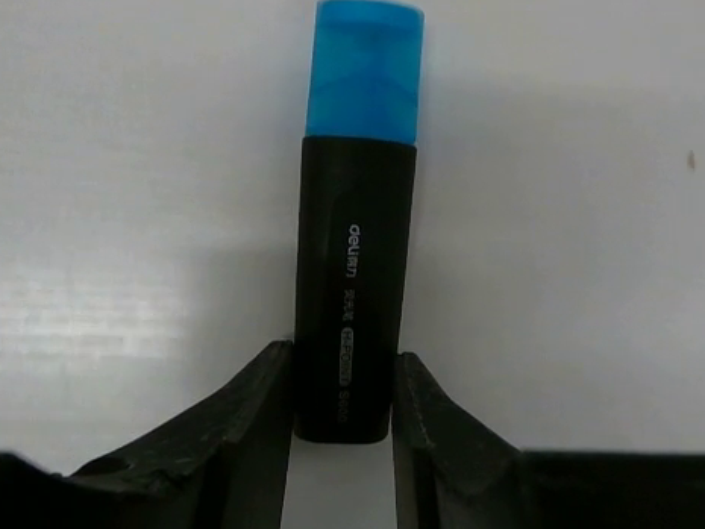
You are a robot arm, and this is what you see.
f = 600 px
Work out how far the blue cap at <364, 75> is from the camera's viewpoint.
Around 0.136 metres.

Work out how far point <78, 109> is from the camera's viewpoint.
Around 0.147 metres.

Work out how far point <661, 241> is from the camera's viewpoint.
Around 0.164 metres.

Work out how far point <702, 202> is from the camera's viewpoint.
Around 0.166 metres.

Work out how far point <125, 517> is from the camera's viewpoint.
Around 0.046 metres.

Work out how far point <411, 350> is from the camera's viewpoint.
Around 0.156 metres.

